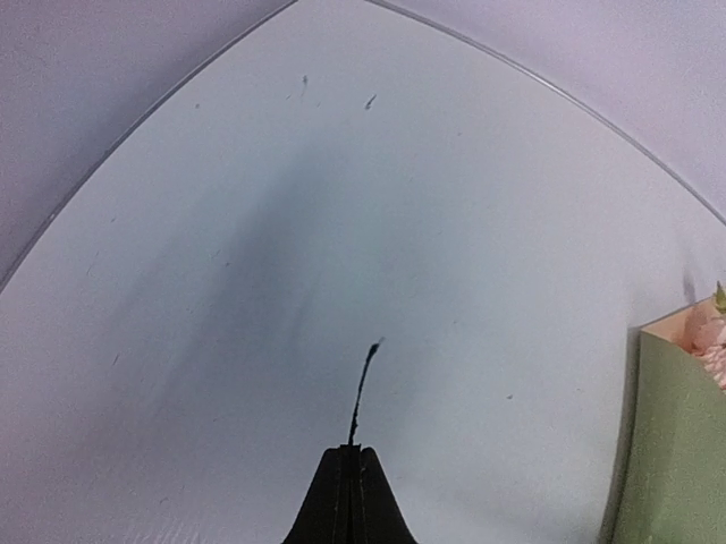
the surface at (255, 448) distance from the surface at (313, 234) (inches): 5.5
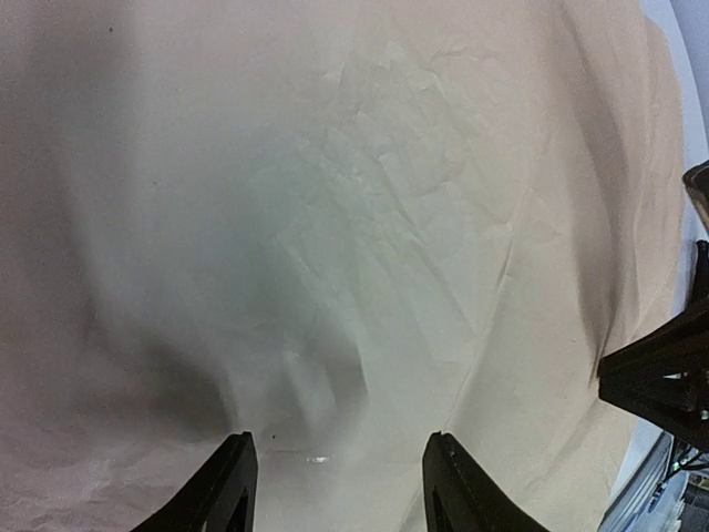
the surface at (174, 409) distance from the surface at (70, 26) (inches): 4.5
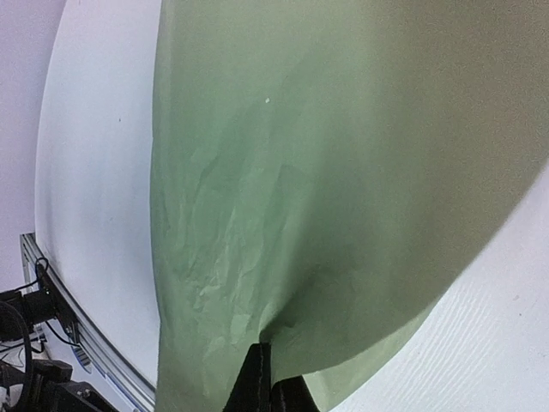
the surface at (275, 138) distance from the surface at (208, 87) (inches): 2.9
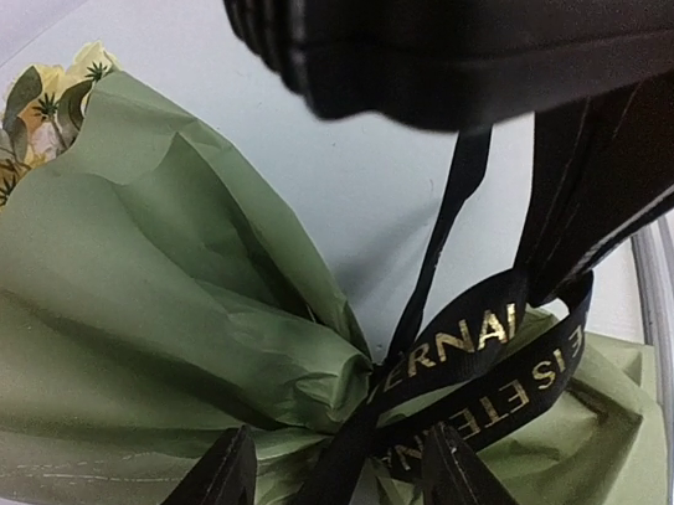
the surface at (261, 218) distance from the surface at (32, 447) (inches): 5.3
